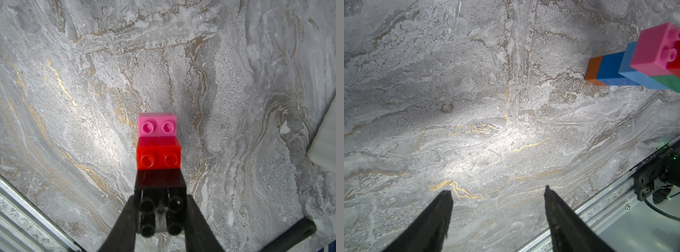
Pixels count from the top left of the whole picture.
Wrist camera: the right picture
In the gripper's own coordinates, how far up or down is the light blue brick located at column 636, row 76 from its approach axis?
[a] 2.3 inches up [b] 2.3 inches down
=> [a] 2.3 inches up
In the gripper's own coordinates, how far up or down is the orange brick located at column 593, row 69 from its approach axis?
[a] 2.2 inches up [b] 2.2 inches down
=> [a] 2.2 inches up
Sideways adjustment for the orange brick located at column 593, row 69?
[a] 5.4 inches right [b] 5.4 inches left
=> [a] 5.4 inches right
